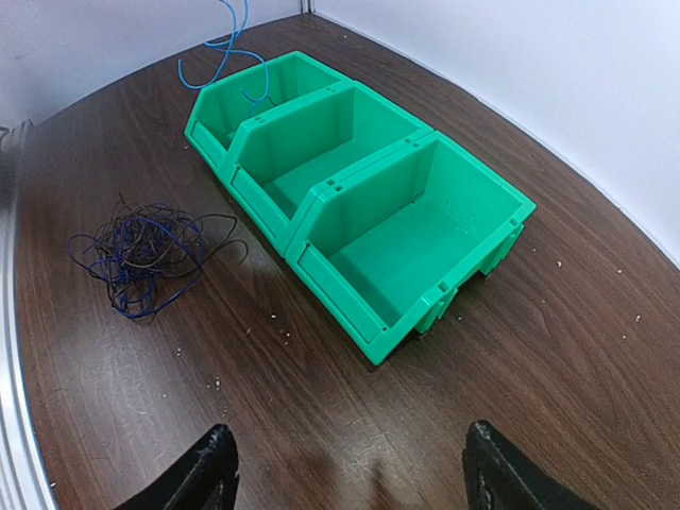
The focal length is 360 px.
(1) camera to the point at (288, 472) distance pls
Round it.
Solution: 23 centimeters
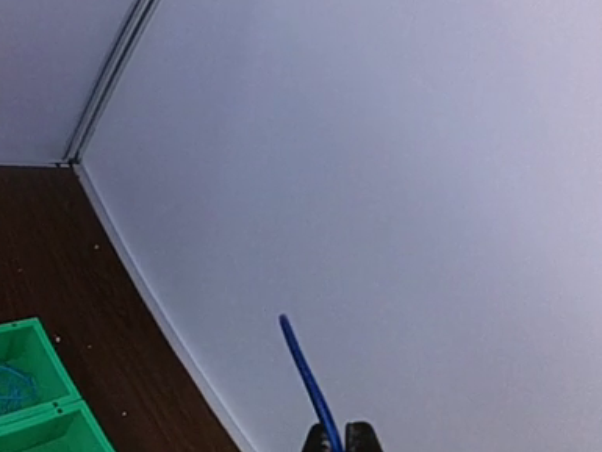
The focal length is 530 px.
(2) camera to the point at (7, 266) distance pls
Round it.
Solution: 72 centimeters
